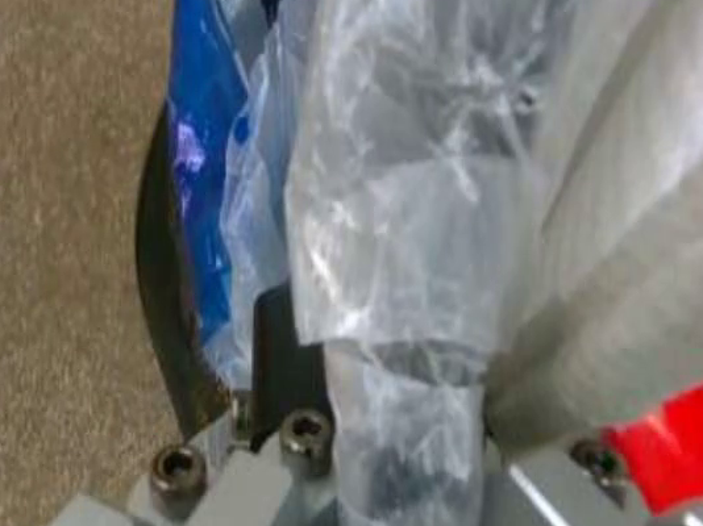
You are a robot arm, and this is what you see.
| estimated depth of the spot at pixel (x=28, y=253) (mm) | 329 |
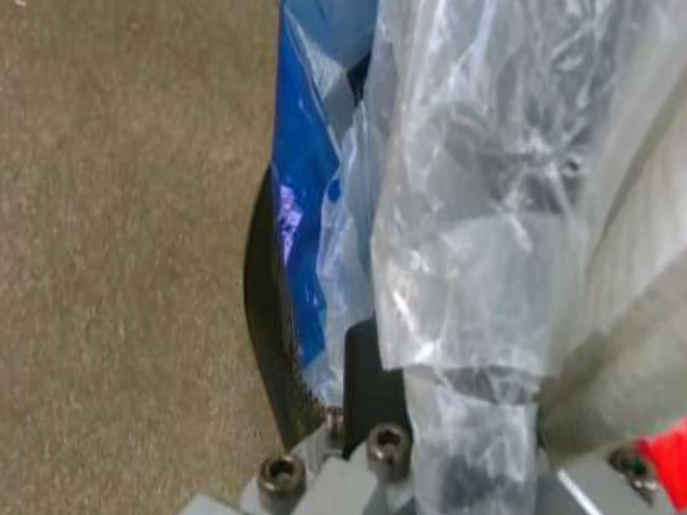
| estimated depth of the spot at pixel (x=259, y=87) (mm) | 548 |
